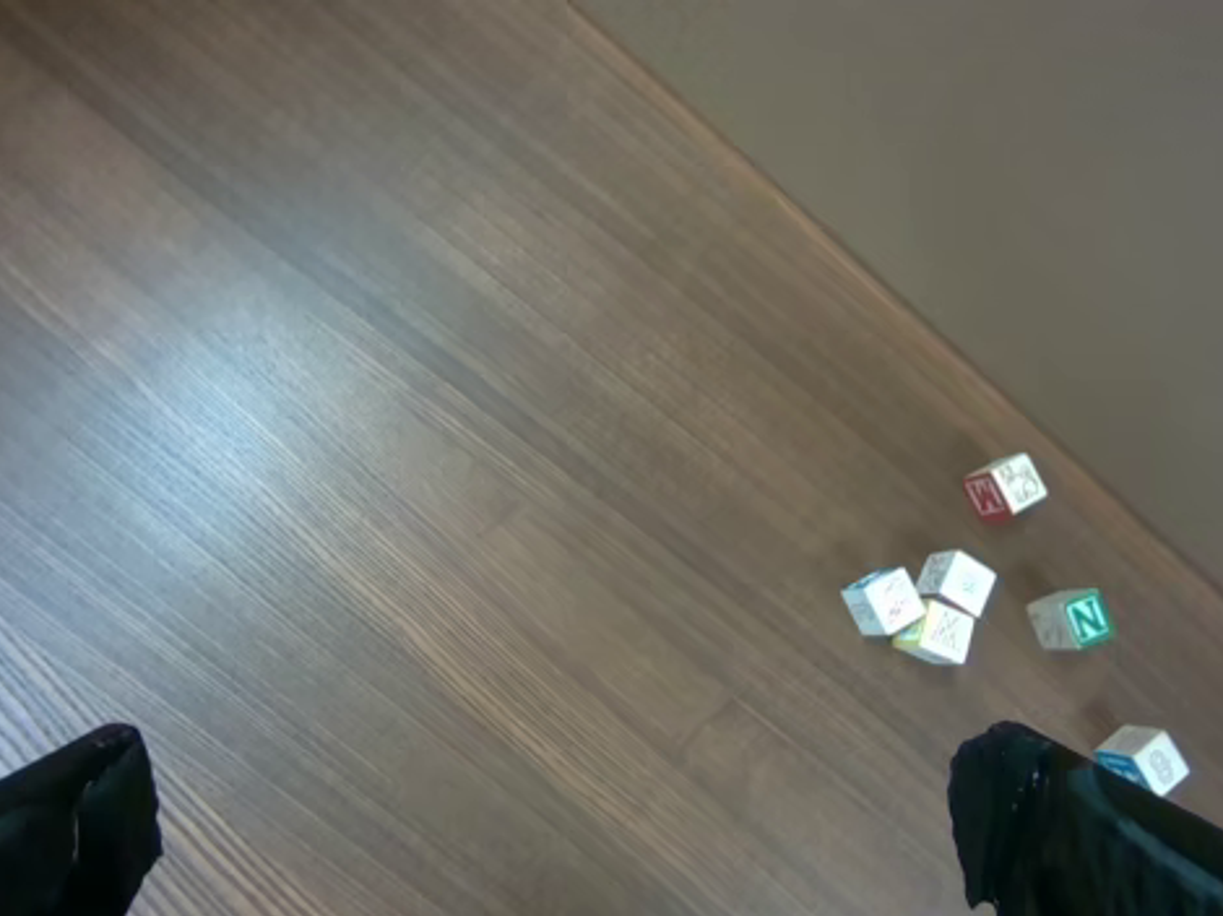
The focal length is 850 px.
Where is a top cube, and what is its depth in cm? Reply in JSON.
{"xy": [1003, 485], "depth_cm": 52.6}
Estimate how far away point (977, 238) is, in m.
0.51
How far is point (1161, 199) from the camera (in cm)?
43.1
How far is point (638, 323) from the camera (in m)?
0.53
